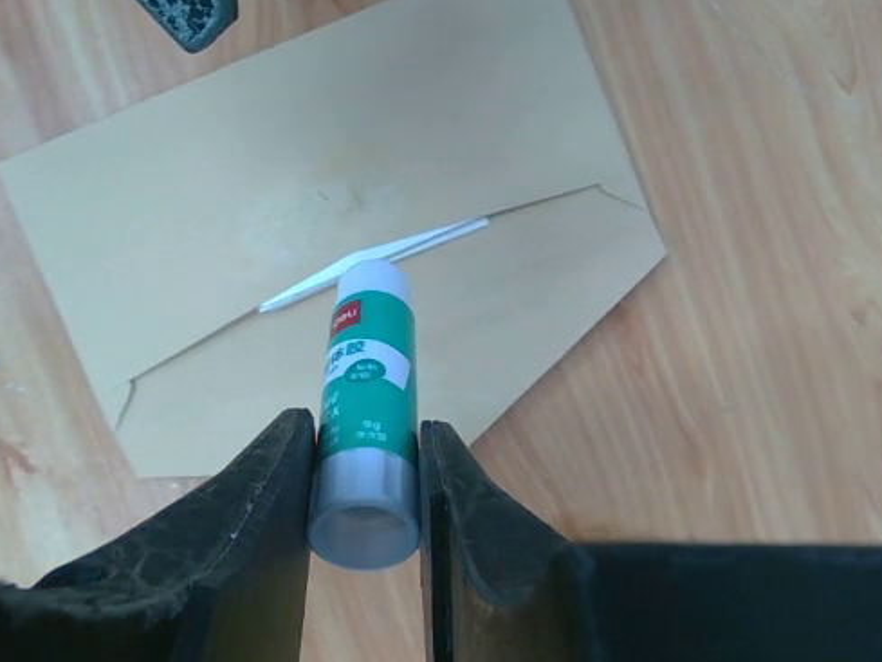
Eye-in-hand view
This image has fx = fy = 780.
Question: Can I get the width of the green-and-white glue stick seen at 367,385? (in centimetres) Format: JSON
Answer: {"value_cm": 1.7}

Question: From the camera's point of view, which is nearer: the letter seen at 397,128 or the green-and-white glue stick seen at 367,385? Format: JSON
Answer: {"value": "green-and-white glue stick"}

